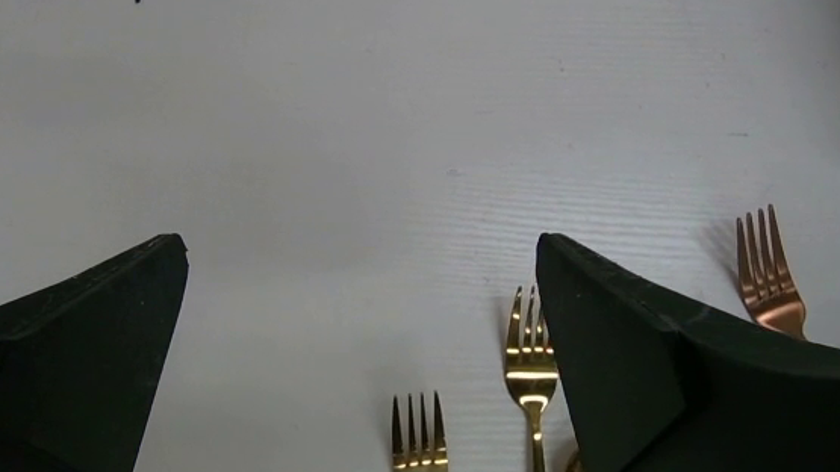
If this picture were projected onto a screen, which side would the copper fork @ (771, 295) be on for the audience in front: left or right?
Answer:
right
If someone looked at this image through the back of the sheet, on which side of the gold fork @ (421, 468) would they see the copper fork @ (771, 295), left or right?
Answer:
left
